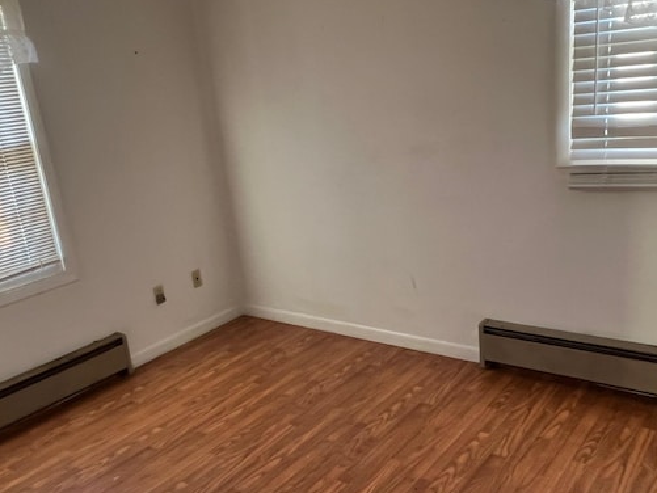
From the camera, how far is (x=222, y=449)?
8.31ft

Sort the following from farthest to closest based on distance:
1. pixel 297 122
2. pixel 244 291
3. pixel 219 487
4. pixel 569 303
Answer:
pixel 244 291 > pixel 297 122 > pixel 569 303 > pixel 219 487

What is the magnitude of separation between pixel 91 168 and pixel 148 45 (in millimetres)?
744

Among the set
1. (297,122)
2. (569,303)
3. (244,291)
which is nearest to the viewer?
(569,303)

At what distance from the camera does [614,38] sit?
231cm

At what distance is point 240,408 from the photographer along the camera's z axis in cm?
284

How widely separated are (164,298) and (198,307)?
0.27 metres

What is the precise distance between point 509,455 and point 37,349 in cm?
221

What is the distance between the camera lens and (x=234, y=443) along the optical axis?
8.41ft

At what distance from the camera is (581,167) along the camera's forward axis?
8.14 feet

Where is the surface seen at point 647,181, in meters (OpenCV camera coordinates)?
(1.22, -0.25, 2.35)

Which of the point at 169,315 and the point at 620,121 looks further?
the point at 169,315

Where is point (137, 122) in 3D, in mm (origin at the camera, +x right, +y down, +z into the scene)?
(-1010, -654, 3287)

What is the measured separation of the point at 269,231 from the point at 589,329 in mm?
1849

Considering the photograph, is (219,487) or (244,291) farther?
(244,291)

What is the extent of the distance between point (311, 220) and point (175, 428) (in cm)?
133

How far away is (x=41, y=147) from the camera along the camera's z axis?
2.90 meters

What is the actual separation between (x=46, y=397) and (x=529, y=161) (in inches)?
96.8

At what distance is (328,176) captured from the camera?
330 centimetres

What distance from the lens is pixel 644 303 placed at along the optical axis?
8.21 feet

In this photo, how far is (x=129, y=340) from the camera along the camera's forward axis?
11.0 ft

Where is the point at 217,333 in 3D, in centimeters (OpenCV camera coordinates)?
(-68, 53, 375)

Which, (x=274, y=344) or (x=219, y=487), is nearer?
(x=219, y=487)
